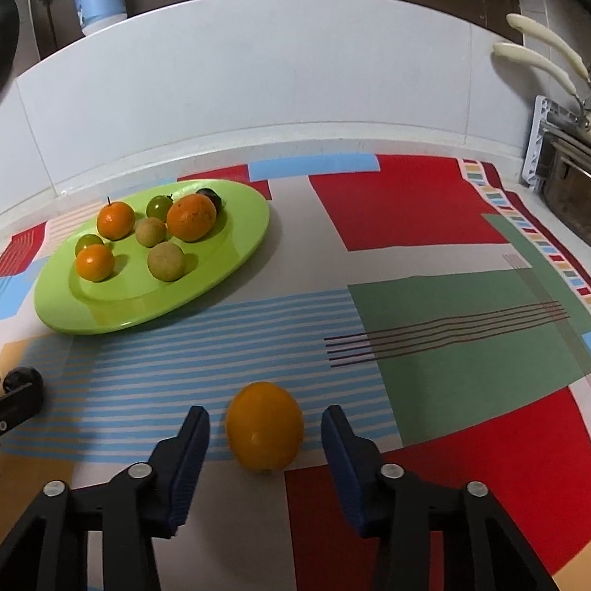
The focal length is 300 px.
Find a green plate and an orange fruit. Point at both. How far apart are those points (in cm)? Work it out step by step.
Green plate: at (241, 250), depth: about 19.7 cm
Orange fruit: at (264, 432), depth: about 10.7 cm
Difference across the image: about 9.3 cm
Depth difference = 19.7 - 10.7 = 9.0 cm
Distance = sqrt(difference across the image^2 + depth difference^2) = sqrt(9.3^2 + 9.0^2) = 12.9 cm
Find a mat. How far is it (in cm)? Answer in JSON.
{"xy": [433, 338], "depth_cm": 15.5}
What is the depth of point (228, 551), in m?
0.099
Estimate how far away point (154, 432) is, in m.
0.138
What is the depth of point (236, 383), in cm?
15.2
